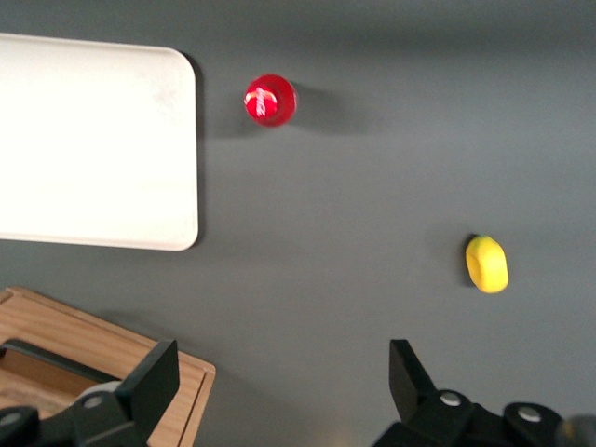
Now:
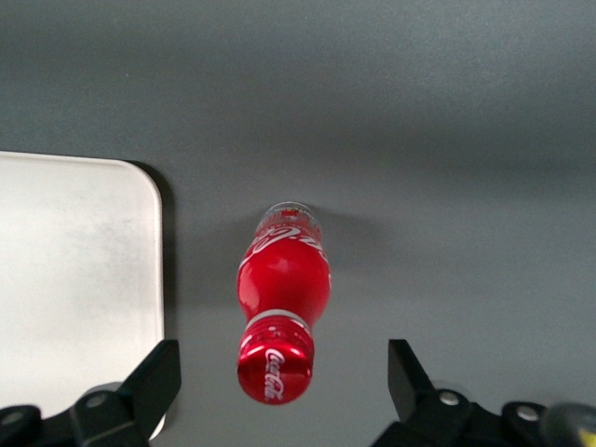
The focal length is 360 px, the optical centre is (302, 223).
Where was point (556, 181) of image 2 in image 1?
[455, 65]
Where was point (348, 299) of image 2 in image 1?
[318, 149]
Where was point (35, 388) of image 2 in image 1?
[113, 213]
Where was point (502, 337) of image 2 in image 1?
[423, 180]
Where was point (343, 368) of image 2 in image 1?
[315, 200]
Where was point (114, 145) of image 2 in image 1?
[164, 40]
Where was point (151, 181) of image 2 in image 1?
[189, 63]
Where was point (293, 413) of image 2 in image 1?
[283, 234]
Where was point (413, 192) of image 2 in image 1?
[359, 73]
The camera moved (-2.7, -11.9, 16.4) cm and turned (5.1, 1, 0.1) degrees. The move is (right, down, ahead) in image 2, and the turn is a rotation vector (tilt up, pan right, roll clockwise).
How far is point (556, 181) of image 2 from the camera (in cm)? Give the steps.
Same point in image 1: (455, 65)
Lens distortion: small
Without the rotation = (455, 65) rotated by (-5.1, -1, -0.1) degrees = (442, 103)
Shift in x = 442 - 556 = -114 px
Pixels from centre = 442 - 302 = 140 px
Depth = (focal length * move right - pixels from centre * move ahead) / shift = (360 * (-2.7) - 140 * 16.4) / (-114) = (-972 - 2296) / (-114) = -3268 / (-114) = 28.7 cm
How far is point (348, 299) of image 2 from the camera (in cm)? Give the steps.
Same point in image 1: (318, 149)
Lens distortion: small
Without the rotation = (318, 149) rotated by (-5.1, -1, -0.1) degrees = (311, 182)
Shift in y = 182 - 299 = -117 px
Pixels from centre = 182 - 223 = -41 px
Depth = (focal length * move down - pixels from centre * move ahead) / shift = (360 * (-11.9) - (-41) * 16.4) / (-117) = (-4284 - (-672.4)) / (-117) = -3611.6 / (-117) = 30.9 cm
